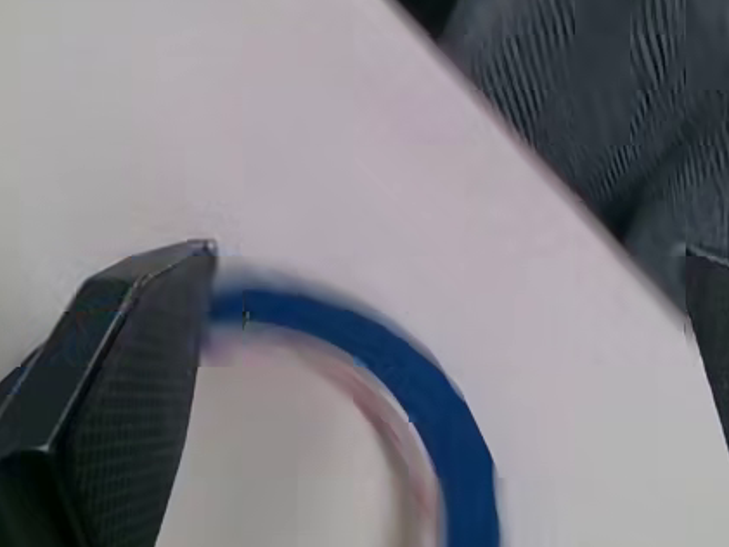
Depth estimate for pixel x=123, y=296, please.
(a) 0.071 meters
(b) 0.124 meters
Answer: (a) 0.071 meters
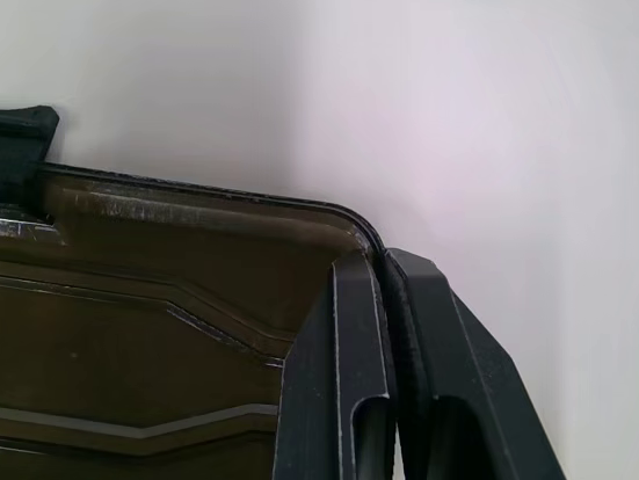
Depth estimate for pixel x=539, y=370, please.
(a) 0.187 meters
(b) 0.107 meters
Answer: (b) 0.107 meters
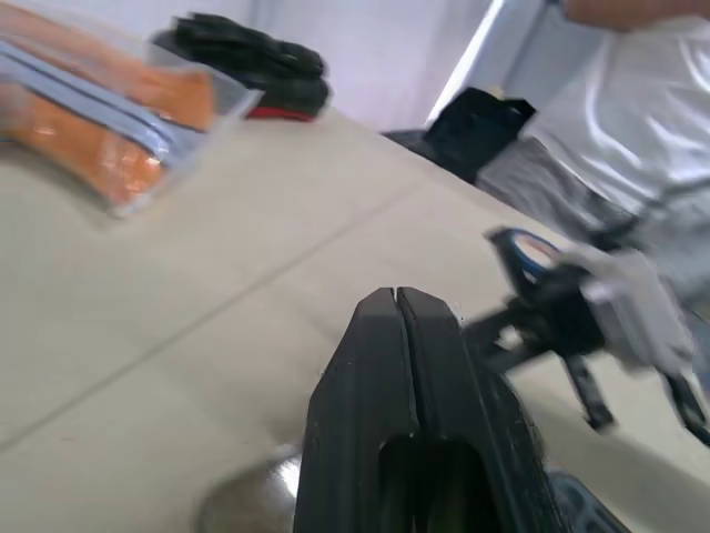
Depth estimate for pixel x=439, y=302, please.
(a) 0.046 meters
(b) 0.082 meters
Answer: (b) 0.082 meters
